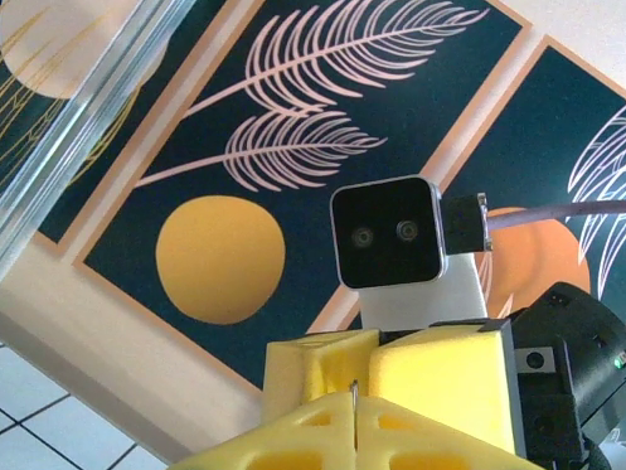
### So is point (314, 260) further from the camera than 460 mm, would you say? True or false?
true

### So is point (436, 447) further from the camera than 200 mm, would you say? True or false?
false

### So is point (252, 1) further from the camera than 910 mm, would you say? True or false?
false

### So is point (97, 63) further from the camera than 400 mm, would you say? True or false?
true

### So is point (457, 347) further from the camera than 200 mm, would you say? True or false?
false

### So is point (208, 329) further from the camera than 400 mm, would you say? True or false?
true

